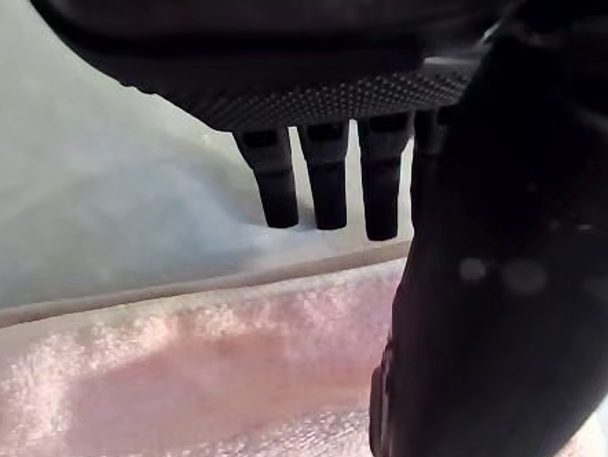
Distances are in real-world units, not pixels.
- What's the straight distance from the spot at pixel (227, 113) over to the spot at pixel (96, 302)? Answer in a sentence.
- The distance of the spot at pixel (227, 113) from the spot at pixel (96, 302) is about 4.8 inches.
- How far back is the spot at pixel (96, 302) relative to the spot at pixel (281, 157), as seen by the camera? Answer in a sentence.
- From the viewpoint, the spot at pixel (96, 302) is farther than the spot at pixel (281, 157) by approximately 1.3 inches.
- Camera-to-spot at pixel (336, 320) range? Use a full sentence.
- The distance between the camera and the spot at pixel (336, 320) comes out to 6.5 inches.
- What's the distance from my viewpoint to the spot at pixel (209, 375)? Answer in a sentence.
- The camera is separated from the spot at pixel (209, 375) by 6.3 inches.
